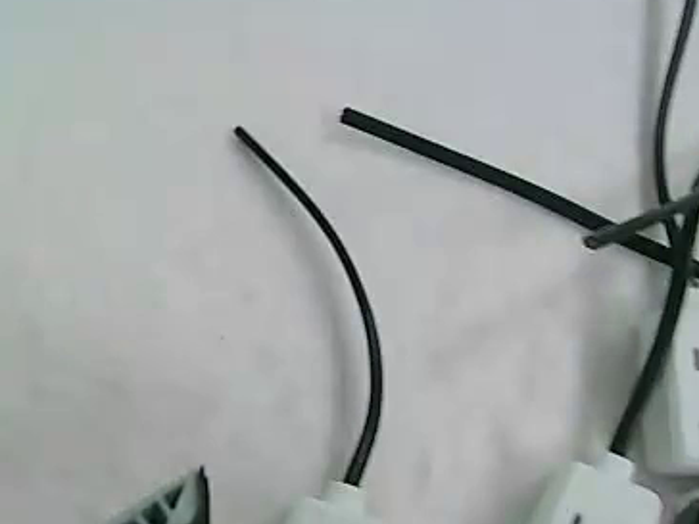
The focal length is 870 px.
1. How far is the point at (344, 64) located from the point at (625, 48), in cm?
approximately 9.6 centimeters
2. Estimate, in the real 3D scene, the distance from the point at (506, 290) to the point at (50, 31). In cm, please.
approximately 17.3 centimeters
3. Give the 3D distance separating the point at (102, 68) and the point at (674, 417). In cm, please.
approximately 20.6 centimeters
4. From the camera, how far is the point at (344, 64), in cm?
approximately 30.0 centimeters
